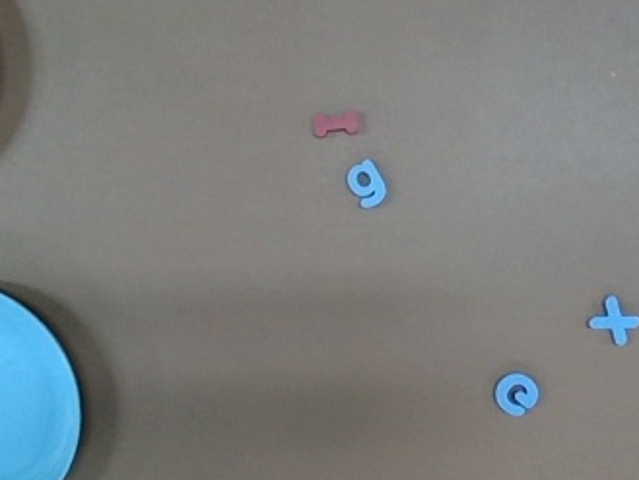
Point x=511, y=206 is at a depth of 55.0 centimeters.
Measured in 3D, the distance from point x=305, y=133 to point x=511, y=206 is 16.4 centimeters.
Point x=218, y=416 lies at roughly 60.4 centimeters from the camera.
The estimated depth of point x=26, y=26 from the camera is 60.8 centimeters.
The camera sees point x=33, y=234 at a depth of 62.0 centimeters.
